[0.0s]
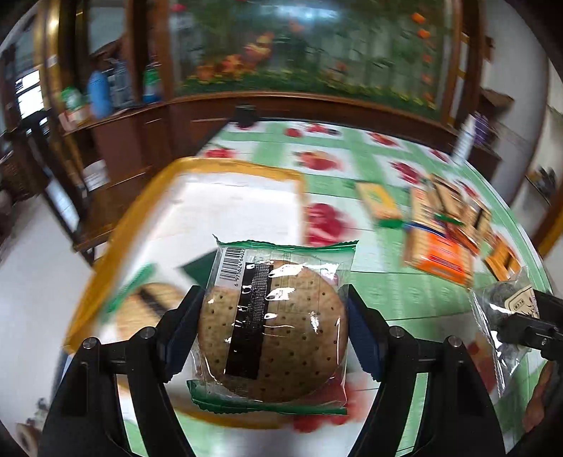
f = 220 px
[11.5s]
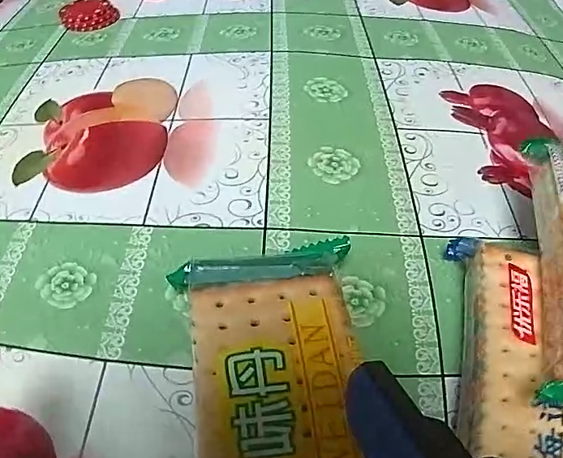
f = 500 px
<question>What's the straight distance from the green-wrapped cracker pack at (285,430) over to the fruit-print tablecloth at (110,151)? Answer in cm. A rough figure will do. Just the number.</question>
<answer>15</answer>
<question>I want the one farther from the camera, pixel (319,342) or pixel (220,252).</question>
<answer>pixel (220,252)</answer>
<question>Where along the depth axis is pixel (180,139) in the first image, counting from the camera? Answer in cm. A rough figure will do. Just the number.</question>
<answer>123</answer>
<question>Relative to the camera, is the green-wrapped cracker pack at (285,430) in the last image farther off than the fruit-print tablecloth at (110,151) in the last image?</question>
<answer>No.</answer>
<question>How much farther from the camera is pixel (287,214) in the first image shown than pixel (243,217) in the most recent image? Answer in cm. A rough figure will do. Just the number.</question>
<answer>9</answer>
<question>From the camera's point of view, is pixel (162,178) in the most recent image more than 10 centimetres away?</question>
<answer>Yes.</answer>
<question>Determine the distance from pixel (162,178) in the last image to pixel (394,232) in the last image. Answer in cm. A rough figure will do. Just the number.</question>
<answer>10</answer>
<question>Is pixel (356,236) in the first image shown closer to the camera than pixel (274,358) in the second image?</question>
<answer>No.</answer>
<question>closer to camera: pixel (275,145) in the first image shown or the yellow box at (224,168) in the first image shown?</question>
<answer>yellow box at (224,168) in the first image shown</answer>
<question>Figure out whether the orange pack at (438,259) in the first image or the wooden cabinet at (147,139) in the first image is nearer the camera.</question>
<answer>orange pack</answer>
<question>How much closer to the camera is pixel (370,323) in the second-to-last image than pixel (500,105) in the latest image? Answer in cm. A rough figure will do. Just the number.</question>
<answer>17</answer>
